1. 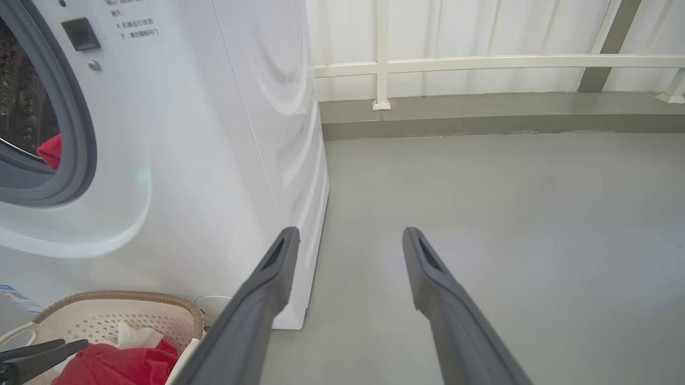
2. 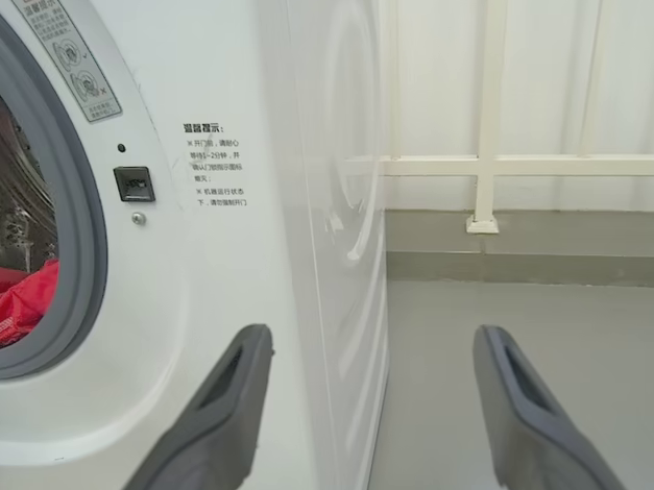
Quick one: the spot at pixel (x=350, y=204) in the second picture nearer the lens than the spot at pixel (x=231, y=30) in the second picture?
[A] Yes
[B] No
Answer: B
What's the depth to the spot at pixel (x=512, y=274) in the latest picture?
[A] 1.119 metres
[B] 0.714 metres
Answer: A
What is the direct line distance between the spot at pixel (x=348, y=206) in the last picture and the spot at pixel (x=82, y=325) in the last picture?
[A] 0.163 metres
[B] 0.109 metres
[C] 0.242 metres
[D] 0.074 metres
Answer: C
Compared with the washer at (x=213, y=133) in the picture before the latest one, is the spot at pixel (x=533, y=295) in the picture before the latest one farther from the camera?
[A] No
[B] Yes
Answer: B
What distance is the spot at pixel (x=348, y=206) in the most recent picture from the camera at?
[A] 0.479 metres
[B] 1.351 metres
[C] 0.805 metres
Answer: A
